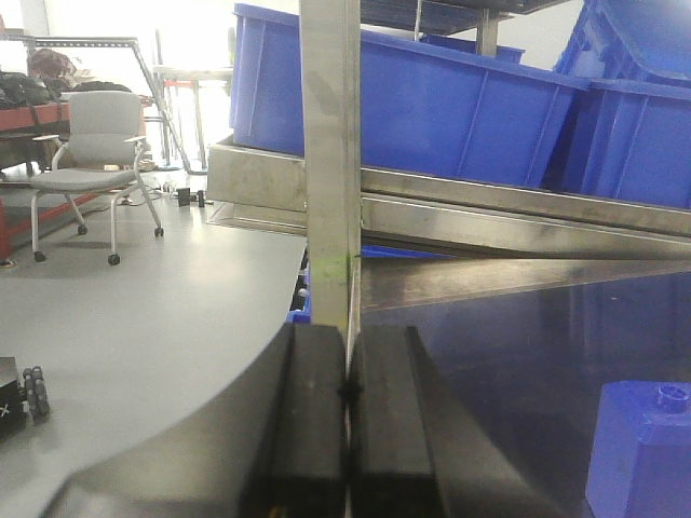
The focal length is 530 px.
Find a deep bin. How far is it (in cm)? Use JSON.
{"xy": [629, 153], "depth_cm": 66.5}
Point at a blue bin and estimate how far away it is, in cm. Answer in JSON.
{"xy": [449, 113], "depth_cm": 69.7}
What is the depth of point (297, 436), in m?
0.082
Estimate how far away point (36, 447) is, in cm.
126.3
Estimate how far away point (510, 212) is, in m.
0.665
